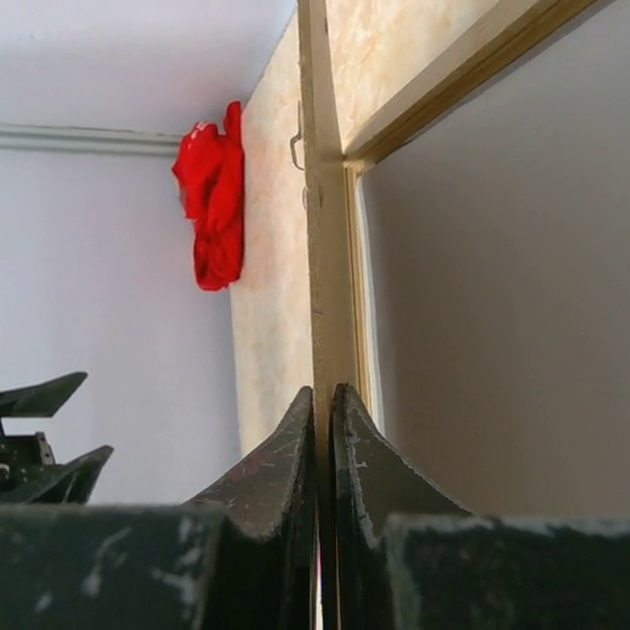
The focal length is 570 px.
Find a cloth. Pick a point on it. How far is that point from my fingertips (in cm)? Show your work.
Where the fingertips would meet: at (330, 397), depth ≈ 14.9 cm
Cloth: at (208, 169), depth ≈ 79.7 cm
Ahead = object depth - fingertip depth = 79.7 - 14.9 = 64.8 cm
Right of the fingertips ≈ -19.0 cm
Down from the fingertips ≈ -23.0 cm
Total distance = sqrt(ahead^2 + right^2 + down^2) = sqrt(64.8^2 + (-19.0)^2 + (-23.0)^2) = 71.3 cm
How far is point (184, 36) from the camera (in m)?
0.650
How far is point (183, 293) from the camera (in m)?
0.956
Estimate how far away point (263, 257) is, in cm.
71.9
